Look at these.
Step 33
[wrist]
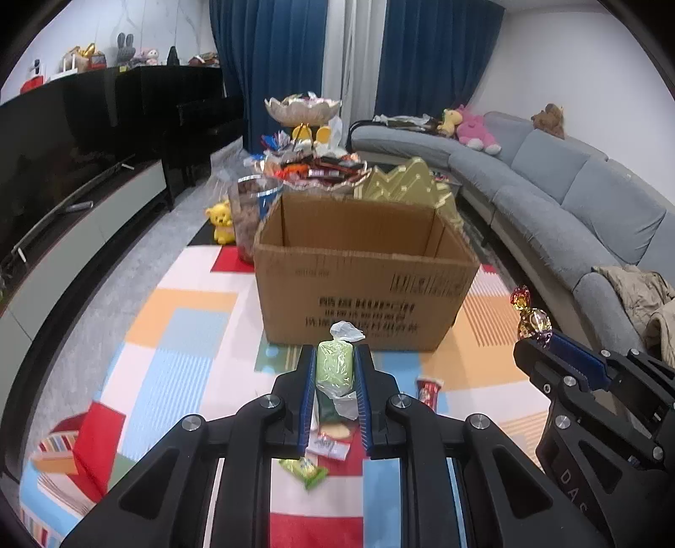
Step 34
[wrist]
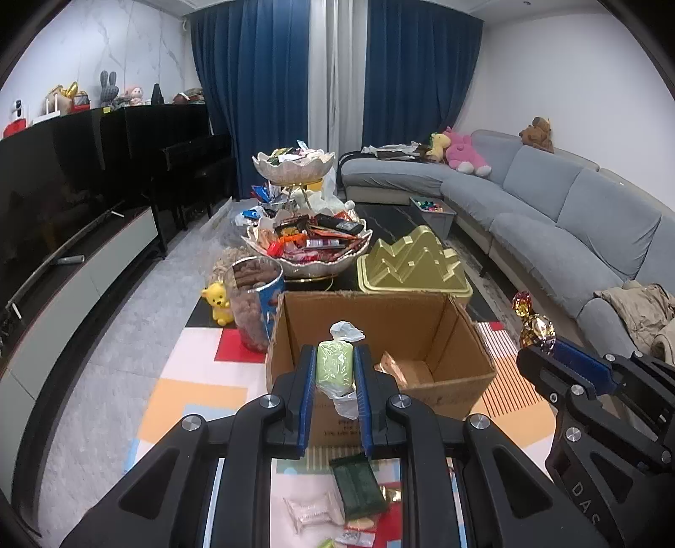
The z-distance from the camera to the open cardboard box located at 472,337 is 0.278 meters.
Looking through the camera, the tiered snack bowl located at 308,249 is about 0.514 meters away.
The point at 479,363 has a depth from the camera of 0.259 meters.
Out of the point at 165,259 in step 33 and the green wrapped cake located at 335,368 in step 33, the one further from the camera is the point at 165,259 in step 33.
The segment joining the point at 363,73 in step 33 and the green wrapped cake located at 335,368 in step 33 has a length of 2.797 meters.
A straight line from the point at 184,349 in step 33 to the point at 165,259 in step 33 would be 1.054 meters long.
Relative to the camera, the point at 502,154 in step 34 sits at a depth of 1.711 meters.
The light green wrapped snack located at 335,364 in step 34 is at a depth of 0.115 meters.
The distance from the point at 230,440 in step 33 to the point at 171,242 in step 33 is 1.501 meters.
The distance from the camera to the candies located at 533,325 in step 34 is 0.113 meters.
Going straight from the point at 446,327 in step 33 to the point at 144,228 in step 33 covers 1.780 meters.
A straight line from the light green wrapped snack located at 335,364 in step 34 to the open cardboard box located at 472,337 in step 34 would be 0.235 meters long.
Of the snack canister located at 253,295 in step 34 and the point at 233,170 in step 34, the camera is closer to the snack canister located at 253,295 in step 34.
